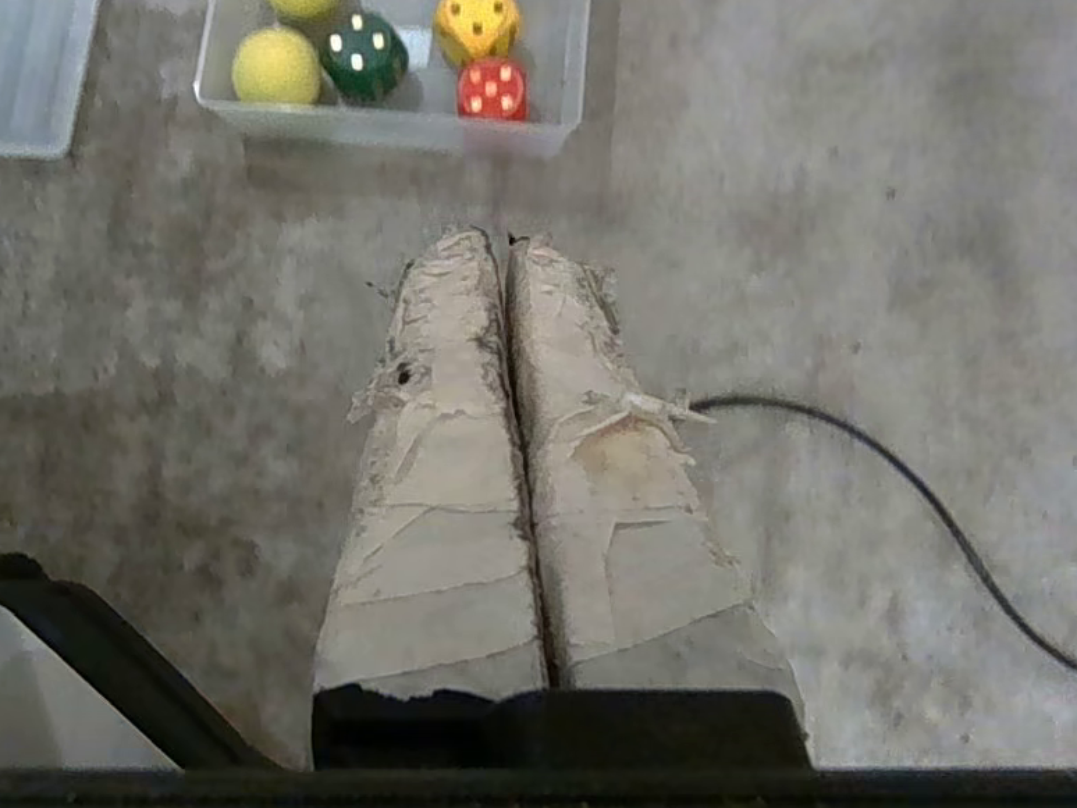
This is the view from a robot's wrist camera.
[request] Tell me the distance from the viewpoint to the red die at column 490, row 86. I need it in millimetres.
[reply] 616
[request] check: width of the dark green die at column 359, row 52 < 30 millimeters?
[reply] nope
[request] The dark green die at column 359, row 52 — depth (millimetres)?
[reply] 627
[request] what depth is the yellow die at column 477, row 20 at
I need it in millimetres.
[reply] 627
